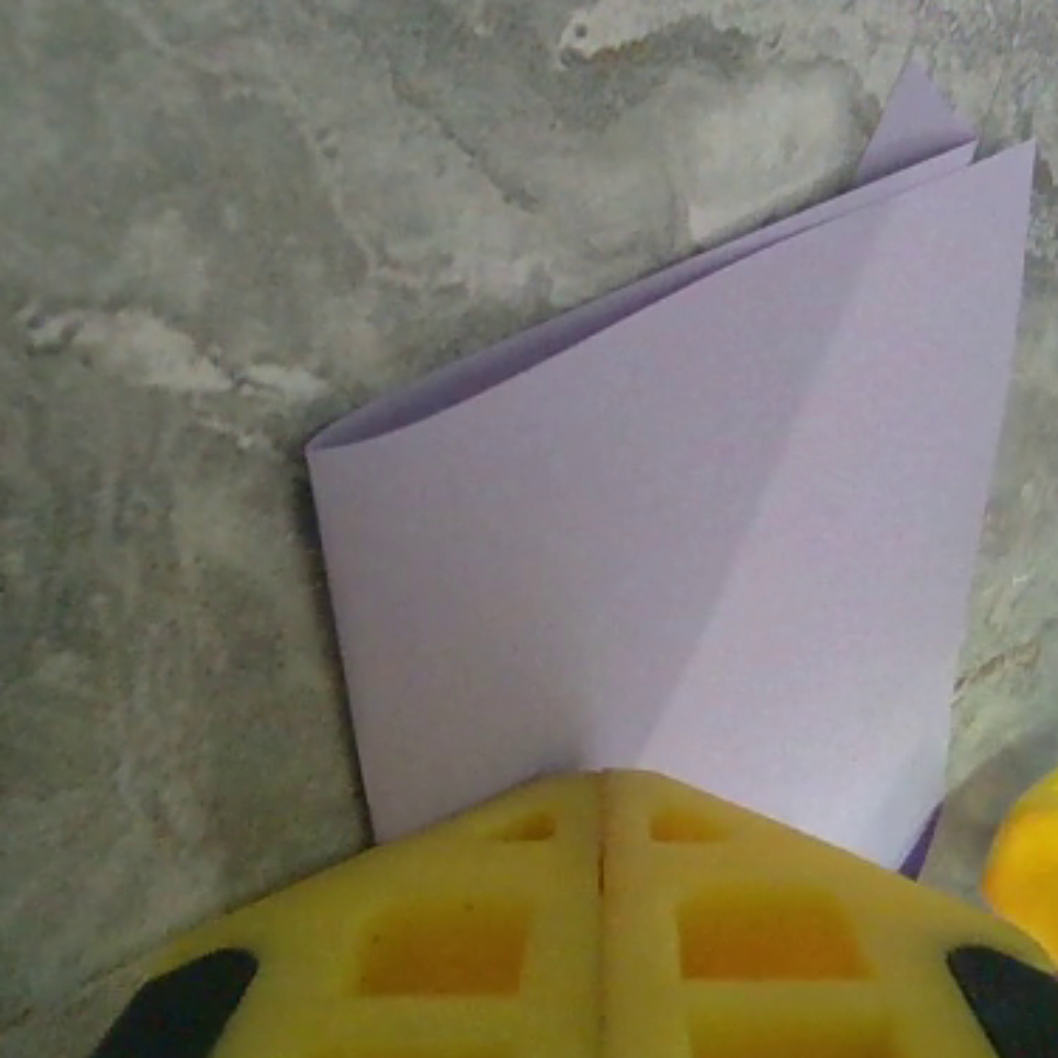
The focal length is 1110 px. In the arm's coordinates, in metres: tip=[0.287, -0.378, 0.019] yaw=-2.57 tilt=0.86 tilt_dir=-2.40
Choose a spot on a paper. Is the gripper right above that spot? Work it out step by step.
Paper: pixel (661, 537)
Going straight down, the gripper lands at: (568, 821)
Gap right in the picture: about 0.010 m
Gap up in the picture: about 0.023 m
Picture right, in the arm's axes = (cos(yaw), sin(yaw)) = (cos(-2.57), sin(-2.57)) = (-0.841, -0.541)
Picture up, in the arm's axes = (-sin(yaw), cos(yaw)) = (0.541, -0.841)
Move = gap right * picture right + gap up * picture up = 0.010 * (-0.841, -0.541) + 0.023 * (0.541, -0.841) = (0.004, -0.025) m
New position = tip + move = (0.287, -0.378) + (0.004, -0.025) = (0.291, -0.403) m
Length of the move = sqrt(0.004^2 + (-0.025)^2) = 0.025 m
Lined up (within 0.02 m)? 0.025 >= 0.02, so no
